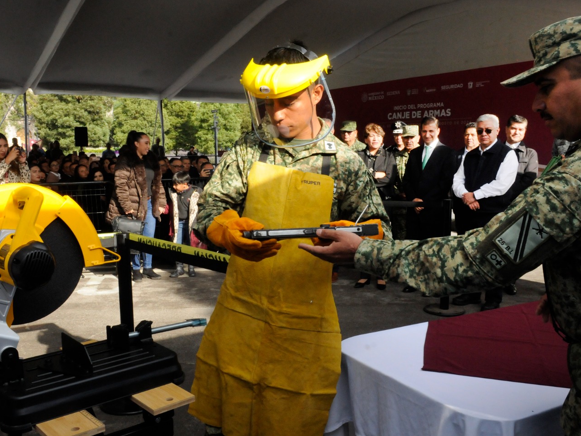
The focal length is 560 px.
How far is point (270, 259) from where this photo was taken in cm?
216

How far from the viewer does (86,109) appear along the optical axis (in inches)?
2340

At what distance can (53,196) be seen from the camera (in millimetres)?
1914

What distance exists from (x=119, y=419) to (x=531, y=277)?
578 cm

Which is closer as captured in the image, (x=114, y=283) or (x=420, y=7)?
(x=114, y=283)

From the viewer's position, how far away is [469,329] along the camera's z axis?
7.88ft

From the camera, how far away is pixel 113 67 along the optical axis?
1343 cm

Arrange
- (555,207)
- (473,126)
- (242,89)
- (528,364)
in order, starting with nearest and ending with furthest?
(555,207) → (528,364) → (473,126) → (242,89)

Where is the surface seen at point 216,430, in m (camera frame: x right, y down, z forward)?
(-0.30, 0.87, 2.30)

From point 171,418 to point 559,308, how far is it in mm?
1193

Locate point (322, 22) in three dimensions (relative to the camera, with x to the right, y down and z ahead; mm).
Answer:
(698, -4251, 12215)

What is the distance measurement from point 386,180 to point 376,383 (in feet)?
17.8

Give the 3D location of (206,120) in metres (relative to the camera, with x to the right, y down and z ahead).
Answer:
(-7.62, -8.89, 51.32)

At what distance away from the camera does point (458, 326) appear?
2429 mm

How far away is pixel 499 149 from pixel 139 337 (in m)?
4.96

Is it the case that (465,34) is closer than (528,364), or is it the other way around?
(528,364)

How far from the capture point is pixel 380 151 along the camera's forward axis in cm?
740

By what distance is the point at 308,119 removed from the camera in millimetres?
2293

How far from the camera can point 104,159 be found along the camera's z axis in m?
11.3

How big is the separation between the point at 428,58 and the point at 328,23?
2.45m

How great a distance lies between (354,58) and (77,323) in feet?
32.1

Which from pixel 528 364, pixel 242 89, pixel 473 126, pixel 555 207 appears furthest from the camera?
pixel 242 89

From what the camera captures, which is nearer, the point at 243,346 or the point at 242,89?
the point at 243,346
